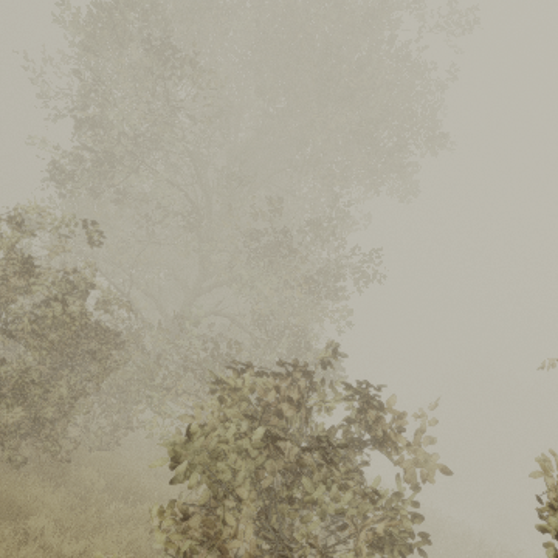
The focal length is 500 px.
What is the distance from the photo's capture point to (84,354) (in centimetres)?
945

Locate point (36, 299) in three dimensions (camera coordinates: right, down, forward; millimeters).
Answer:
(-6009, 588, 12757)

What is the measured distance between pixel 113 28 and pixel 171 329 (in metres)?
8.65

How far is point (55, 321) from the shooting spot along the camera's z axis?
755 centimetres

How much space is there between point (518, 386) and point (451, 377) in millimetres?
7516

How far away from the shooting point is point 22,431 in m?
8.31

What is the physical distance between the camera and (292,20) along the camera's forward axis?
1709cm

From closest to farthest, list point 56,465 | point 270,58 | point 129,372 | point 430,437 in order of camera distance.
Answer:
point 430,437 < point 56,465 < point 129,372 < point 270,58

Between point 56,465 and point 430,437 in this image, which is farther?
point 56,465

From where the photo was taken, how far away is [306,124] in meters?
16.8

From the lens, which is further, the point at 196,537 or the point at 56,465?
the point at 56,465

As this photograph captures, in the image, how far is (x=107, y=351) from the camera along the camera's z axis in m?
8.82

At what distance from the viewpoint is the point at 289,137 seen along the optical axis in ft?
58.1

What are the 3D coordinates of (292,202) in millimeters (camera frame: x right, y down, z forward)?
(623, -3140, 21393)

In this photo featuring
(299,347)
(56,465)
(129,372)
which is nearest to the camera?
(56,465)

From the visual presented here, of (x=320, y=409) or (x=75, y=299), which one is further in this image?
(x=75, y=299)

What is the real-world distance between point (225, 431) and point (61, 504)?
4.35 m

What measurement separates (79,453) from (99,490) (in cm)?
145

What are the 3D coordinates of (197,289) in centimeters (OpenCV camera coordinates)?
(-273, 42, 1718)
